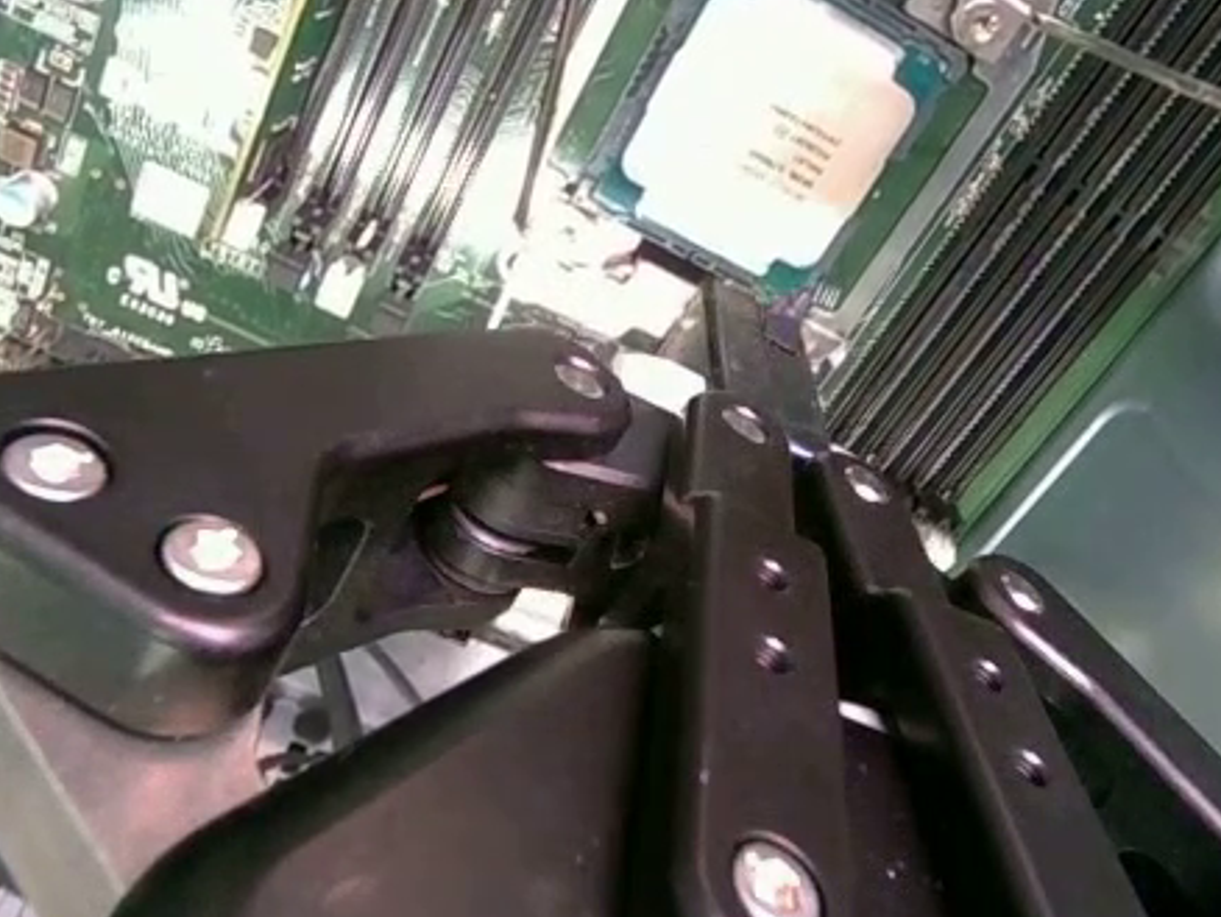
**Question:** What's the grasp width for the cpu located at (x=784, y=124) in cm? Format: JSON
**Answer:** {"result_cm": 4.4}

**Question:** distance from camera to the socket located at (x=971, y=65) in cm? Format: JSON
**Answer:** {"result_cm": 20.0}

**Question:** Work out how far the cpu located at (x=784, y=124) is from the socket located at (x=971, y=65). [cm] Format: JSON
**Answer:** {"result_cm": 3.6}

